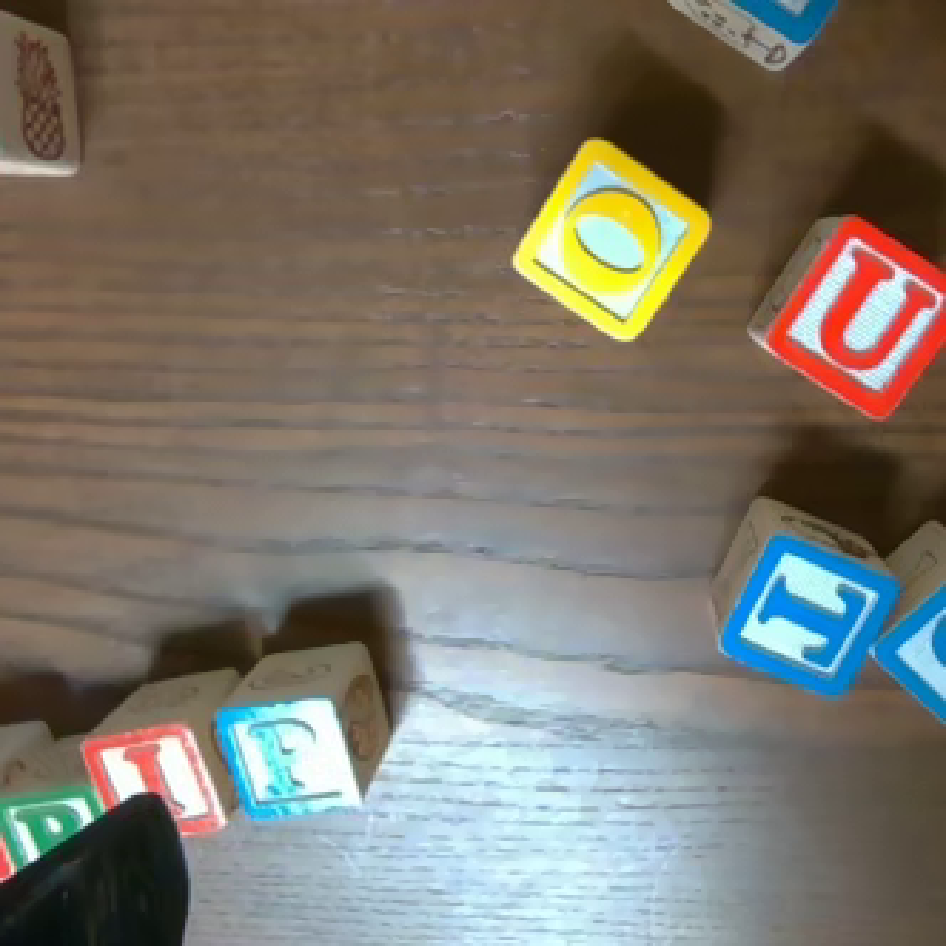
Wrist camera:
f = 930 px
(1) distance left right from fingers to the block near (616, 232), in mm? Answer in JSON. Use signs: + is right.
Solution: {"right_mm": 11}
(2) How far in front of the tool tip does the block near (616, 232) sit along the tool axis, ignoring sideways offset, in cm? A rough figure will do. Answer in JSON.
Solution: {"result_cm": 11}
